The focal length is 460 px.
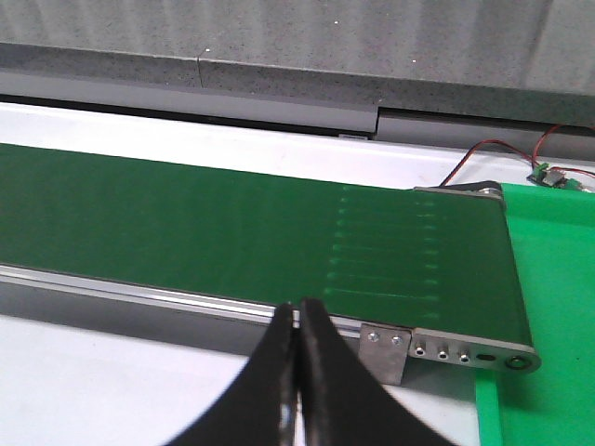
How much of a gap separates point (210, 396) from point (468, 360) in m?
0.184

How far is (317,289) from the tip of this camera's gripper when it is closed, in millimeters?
216

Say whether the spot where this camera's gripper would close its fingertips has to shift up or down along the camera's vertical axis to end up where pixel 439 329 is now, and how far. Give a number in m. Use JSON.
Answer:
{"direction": "down", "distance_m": 0.045}

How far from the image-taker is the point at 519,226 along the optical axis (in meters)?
0.469

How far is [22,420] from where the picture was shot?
12.81 inches

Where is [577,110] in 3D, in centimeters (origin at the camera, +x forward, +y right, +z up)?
(49.9, 30.6, 11.0)

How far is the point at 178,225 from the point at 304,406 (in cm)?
30.2

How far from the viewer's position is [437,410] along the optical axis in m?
0.333

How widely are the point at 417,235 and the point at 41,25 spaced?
0.605 m

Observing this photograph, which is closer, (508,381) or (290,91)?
(508,381)

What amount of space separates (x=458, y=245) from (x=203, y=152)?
33.9 centimetres

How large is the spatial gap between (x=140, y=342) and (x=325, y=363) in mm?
328

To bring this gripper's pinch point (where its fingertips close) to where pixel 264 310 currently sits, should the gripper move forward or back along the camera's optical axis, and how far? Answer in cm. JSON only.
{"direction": "forward", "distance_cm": 20.5}

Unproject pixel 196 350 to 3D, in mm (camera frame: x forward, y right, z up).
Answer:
(369, -79, -111)

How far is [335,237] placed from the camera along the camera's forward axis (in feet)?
1.210

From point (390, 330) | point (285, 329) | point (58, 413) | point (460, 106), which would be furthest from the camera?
point (460, 106)

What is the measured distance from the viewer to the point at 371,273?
0.341 metres

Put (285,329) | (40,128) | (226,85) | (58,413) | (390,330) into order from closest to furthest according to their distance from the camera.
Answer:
(285,329)
(390,330)
(58,413)
(226,85)
(40,128)

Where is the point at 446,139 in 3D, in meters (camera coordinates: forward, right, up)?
(0.575, 0.190, 0.091)

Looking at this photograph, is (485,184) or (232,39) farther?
(232,39)

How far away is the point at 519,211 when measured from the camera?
473mm

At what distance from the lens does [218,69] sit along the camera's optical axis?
21.82 inches

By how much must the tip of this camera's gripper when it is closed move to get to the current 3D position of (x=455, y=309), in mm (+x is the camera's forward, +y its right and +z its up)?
(199, 107, -35)

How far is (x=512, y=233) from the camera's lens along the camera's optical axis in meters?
0.462

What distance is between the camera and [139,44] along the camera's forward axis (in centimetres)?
59.3

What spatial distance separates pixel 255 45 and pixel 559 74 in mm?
359

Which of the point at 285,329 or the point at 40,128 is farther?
the point at 40,128
